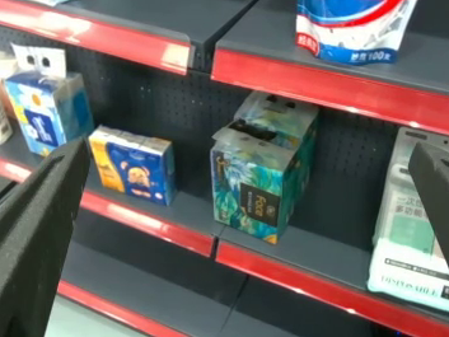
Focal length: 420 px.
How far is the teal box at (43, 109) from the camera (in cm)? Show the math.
True size ~ 15.2 cm
Opposite edges: (18, 119), (85, 93)
Size in pixels = sqrt((85 - 18)**2 + (119 - 93)**2) = 72 px
Distance = focal length * true size / size in pixels = 420 * 15.2 / 72 = 88.7 cm
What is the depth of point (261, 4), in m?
0.610
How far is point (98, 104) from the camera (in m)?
1.093
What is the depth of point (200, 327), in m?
1.012
